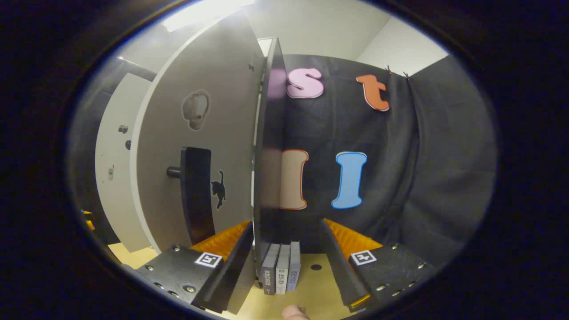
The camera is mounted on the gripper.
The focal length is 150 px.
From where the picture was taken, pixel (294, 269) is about 0.330 meters away.
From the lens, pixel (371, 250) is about 0.064 meters away.
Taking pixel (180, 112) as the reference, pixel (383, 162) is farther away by 0.495 meters.
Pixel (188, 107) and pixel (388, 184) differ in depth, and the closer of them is pixel (188, 107).
